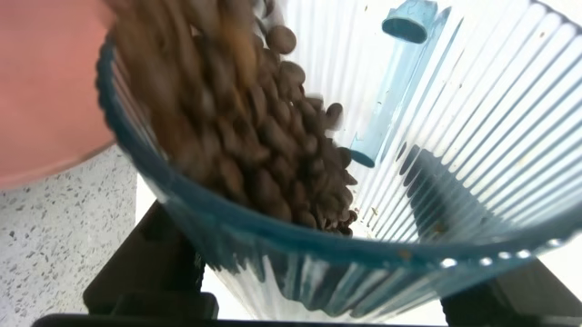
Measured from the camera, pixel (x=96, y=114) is 83 mm away.
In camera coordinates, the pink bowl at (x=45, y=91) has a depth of 76 mm.
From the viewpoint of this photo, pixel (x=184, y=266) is 76 mm away.
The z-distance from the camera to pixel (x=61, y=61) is 84 mm.
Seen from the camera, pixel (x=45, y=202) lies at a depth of 164 mm.
